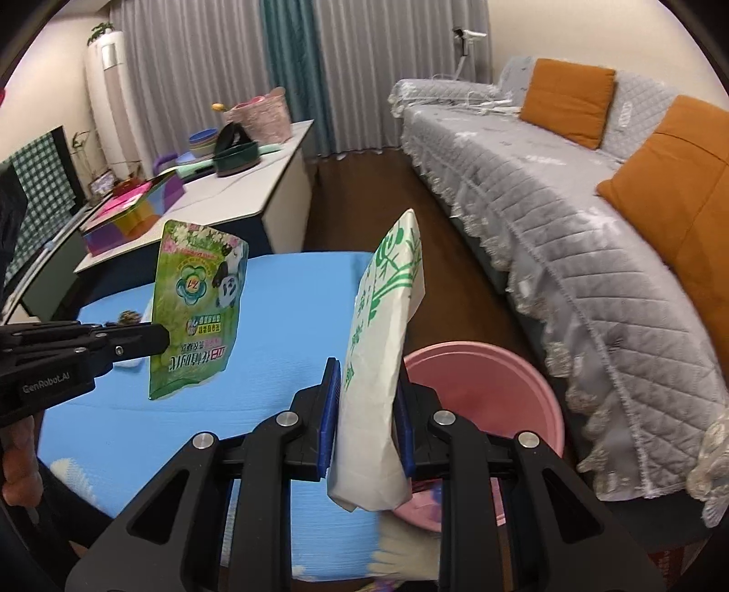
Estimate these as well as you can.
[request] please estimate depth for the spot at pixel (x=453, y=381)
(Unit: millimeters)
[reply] That's 403 mm.
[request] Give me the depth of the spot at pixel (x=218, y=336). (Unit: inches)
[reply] About 7.5 in from the camera.
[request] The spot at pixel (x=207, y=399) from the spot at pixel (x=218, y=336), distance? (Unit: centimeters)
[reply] Approximately 16.9 cm.
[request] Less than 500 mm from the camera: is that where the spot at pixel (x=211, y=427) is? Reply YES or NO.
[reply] YES.
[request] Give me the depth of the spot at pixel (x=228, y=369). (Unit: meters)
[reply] It's roughly 0.329 m from the lens.
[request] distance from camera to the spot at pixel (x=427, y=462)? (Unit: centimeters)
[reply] Around 6.3 cm.
